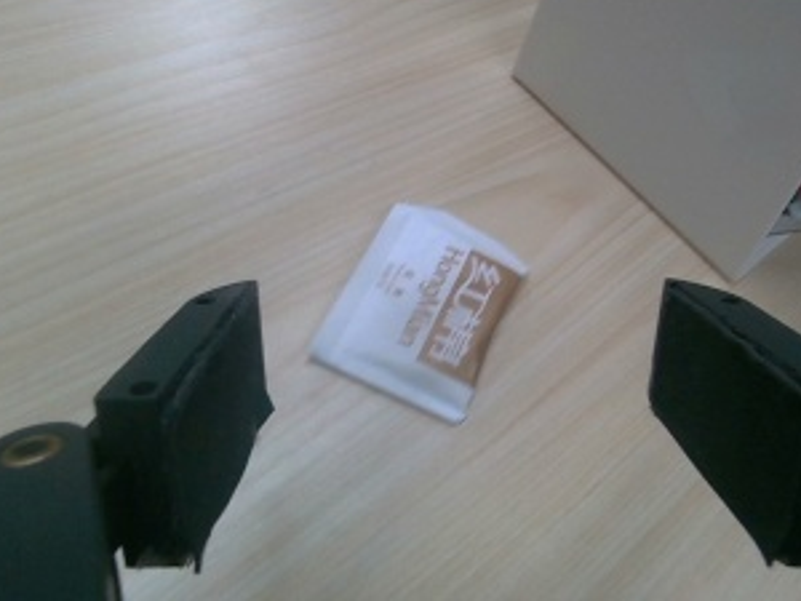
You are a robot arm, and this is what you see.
For the brown printed panel, the width is 1.8 cm.
As far as I can tell, the brown printed panel is 18.3 cm from the camera.
